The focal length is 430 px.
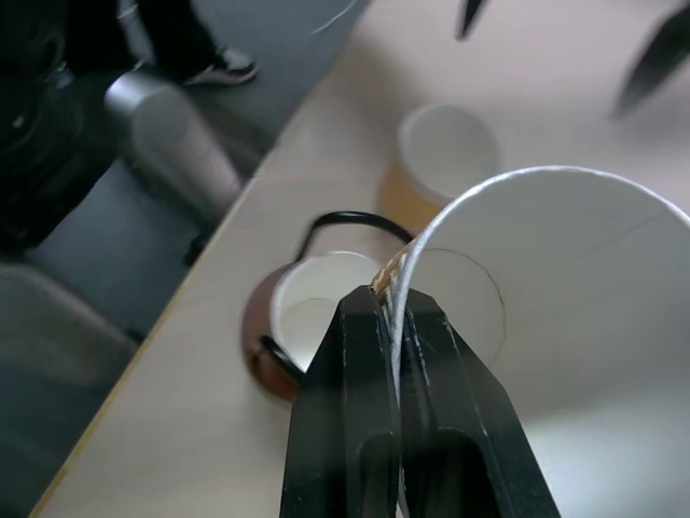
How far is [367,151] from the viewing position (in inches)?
14.17

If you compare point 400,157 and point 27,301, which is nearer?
point 400,157

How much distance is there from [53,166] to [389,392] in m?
0.404

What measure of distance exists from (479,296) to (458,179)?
0.153 m

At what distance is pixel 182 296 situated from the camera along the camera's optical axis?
0.294 meters

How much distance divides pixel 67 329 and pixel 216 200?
208mm

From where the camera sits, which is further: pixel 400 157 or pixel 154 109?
pixel 154 109

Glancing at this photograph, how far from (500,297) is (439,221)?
0.240 feet

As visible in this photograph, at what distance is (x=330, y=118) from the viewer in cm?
36.3

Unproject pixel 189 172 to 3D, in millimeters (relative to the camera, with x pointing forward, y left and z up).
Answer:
(460, 163, 94)

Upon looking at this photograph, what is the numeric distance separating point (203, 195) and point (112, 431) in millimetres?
294

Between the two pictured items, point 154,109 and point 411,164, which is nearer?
point 411,164

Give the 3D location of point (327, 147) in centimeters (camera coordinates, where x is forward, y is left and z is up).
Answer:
(35.3, 1.0, 9.3)

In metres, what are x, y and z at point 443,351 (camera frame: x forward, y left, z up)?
(0.066, -0.016, -0.014)

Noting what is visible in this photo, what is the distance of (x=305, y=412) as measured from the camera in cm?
6.1

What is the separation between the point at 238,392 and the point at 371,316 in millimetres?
234

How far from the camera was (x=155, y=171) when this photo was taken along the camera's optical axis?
1.442ft

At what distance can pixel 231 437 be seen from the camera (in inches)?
10.78

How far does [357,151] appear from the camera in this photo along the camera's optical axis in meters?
0.358

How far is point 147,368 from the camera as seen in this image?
0.278m

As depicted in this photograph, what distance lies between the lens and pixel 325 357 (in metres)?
0.069
